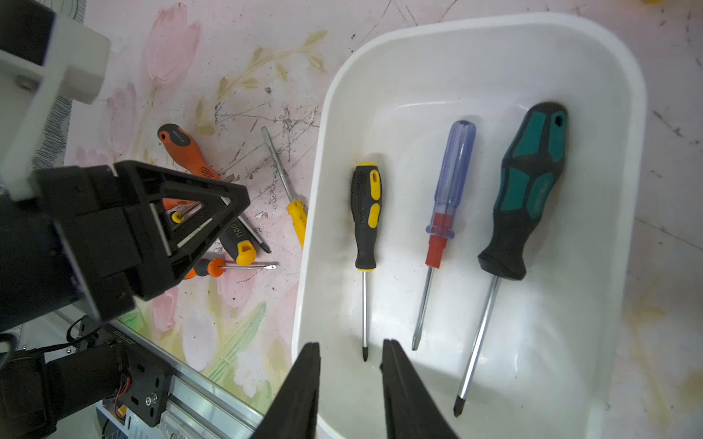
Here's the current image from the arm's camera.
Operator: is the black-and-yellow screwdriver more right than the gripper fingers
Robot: yes
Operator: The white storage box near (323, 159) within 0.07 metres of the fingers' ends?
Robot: no
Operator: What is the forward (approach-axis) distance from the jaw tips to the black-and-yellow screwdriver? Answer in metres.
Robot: approximately 0.116 metres
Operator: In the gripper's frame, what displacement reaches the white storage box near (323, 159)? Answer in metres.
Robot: left by 0.018 metres, then up by 0.043 metres, then forward by 0.106 metres
